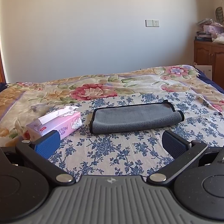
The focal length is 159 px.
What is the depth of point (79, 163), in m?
0.354
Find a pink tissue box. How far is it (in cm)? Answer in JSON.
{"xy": [56, 124], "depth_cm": 42.5}
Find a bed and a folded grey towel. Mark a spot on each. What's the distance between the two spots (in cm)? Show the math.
Bed: pixel (89, 83), depth ≈ 102.7 cm
Folded grey towel: pixel (135, 117), depth ≈ 53.6 cm
Gap across the image ≈ 27.4 cm
Depth gap = 102.7 − 53.6 = 49.1 cm
Total distance = √(gap across the image² + depth gap²) = √(27.4² + 49.1²) = 56.2 cm
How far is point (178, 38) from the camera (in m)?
1.826
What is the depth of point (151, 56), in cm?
188.9
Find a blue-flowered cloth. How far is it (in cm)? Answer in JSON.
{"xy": [121, 147], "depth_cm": 40.4}
